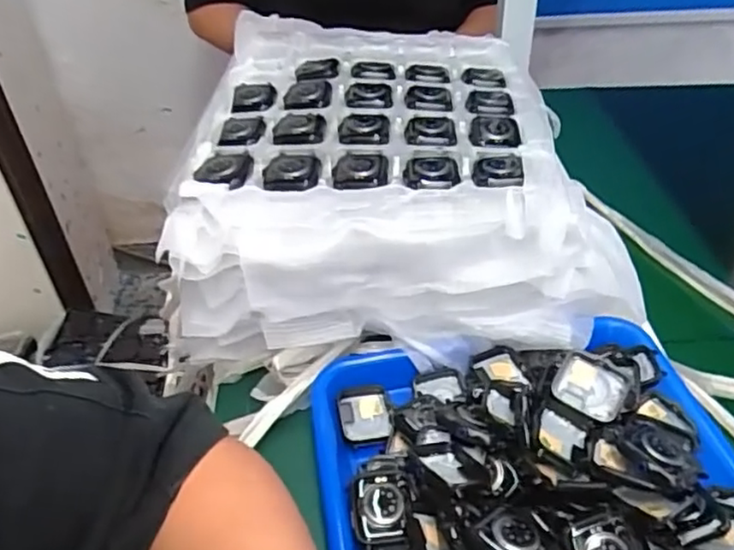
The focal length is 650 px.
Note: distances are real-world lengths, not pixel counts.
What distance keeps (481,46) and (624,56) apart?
0.992m

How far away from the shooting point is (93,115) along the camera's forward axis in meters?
1.505

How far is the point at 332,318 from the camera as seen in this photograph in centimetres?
45.9

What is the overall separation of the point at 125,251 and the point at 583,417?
150.4 cm

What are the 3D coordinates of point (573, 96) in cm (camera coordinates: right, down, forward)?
(29.0, -25.0, 89.8)

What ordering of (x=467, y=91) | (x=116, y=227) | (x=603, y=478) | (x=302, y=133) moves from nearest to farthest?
(x=603, y=478) < (x=302, y=133) < (x=467, y=91) < (x=116, y=227)

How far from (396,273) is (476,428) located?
0.119 metres

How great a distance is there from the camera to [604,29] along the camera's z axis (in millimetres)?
1404

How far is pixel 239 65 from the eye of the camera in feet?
2.043

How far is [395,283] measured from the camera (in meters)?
0.448

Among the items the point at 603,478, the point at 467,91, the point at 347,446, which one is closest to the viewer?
the point at 603,478

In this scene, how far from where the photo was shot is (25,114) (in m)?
1.323

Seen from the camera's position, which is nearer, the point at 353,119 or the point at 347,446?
the point at 347,446

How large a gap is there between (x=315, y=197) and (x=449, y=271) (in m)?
0.104

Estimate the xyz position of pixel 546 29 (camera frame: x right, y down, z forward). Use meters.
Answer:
(0.387, -0.528, 1.385)

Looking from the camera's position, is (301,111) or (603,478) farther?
(301,111)

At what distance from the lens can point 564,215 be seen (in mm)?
426

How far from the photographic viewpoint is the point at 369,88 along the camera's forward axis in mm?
552

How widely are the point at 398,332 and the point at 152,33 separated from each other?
1.146 m

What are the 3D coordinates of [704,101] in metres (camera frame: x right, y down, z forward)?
(0.475, -0.244, 0.891)

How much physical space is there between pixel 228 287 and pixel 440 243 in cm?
15.0

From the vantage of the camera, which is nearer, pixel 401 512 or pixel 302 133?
pixel 401 512

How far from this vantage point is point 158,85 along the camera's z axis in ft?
4.789
